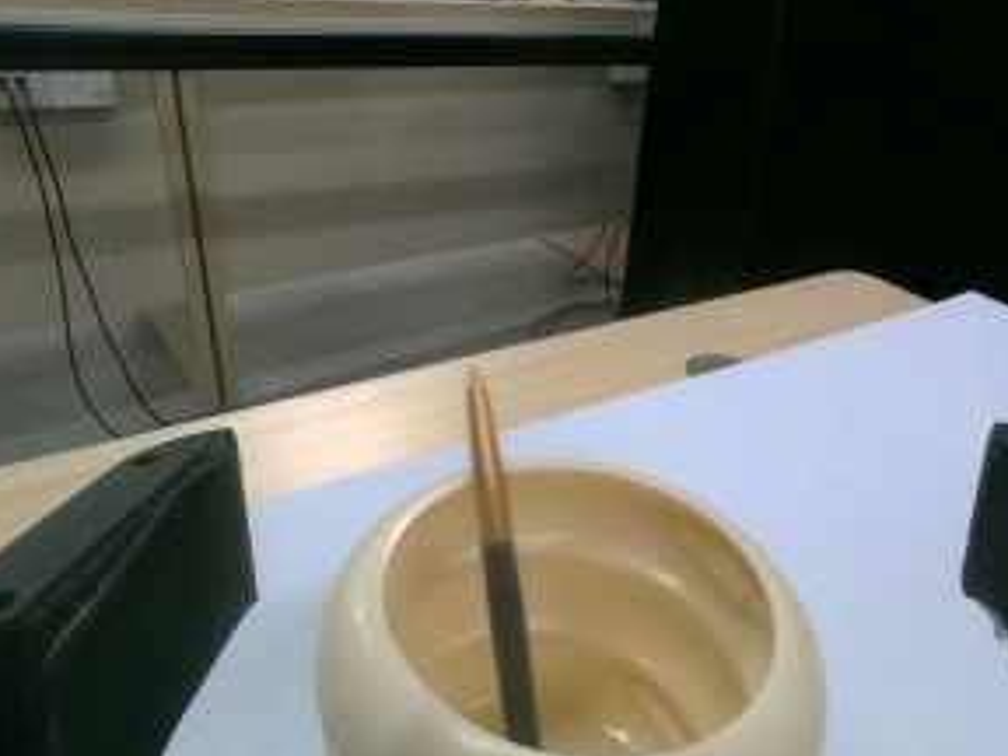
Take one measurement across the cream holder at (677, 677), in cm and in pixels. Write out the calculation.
Physical size ≈ 9.4 cm
Edge pixels: (320, 644), (813, 644)
Size in the image = 813 - 320 = 493 px
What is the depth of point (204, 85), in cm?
119.8
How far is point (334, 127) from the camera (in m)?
1.355
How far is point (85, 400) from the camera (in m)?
1.373
